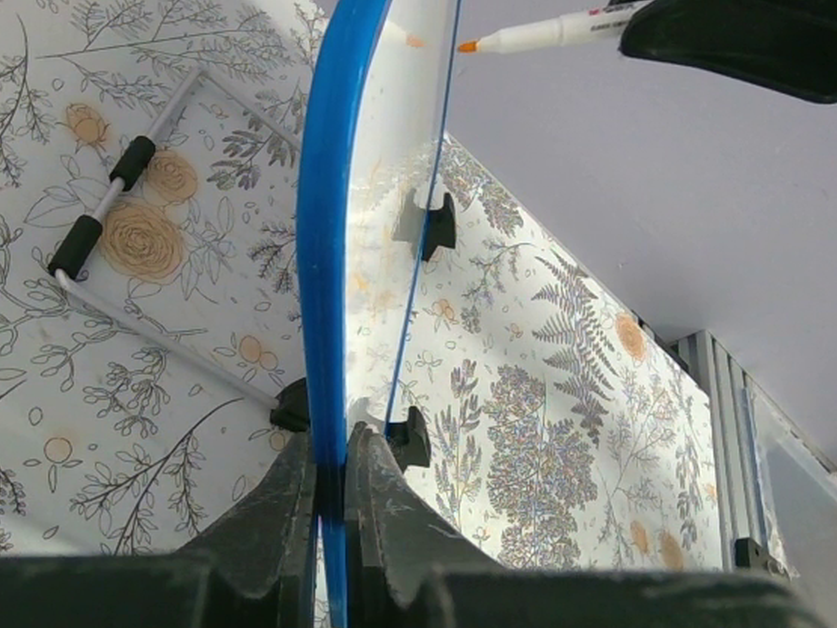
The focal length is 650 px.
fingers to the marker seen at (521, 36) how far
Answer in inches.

6.4 inches

